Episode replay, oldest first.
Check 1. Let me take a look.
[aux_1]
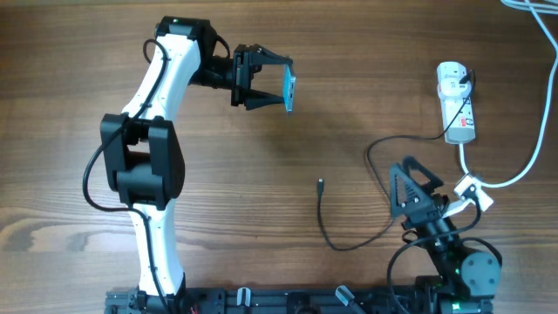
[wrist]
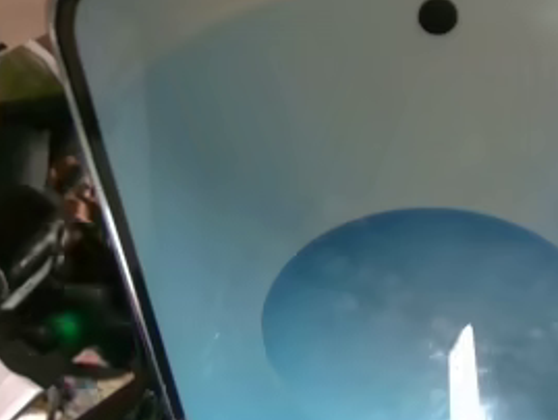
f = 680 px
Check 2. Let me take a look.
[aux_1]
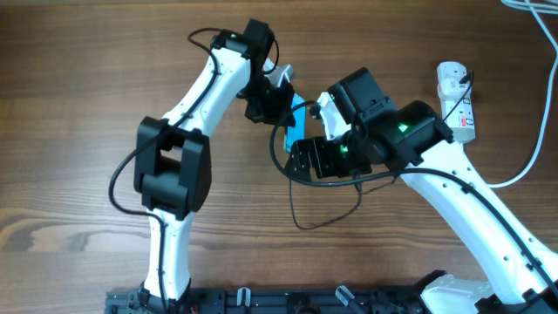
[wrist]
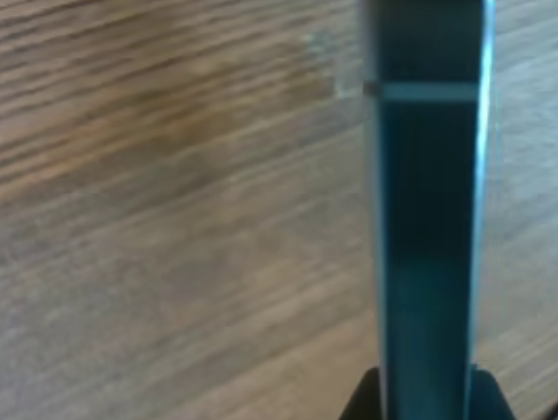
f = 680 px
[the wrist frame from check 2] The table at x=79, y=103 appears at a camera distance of 14 cm.
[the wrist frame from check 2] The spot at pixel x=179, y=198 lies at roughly 16 cm from the camera.
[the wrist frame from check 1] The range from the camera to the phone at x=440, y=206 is 7 cm.
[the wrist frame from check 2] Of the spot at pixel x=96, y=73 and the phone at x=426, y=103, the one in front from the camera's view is the phone at x=426, y=103.
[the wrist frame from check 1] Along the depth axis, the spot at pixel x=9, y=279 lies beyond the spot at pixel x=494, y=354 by 41 cm.
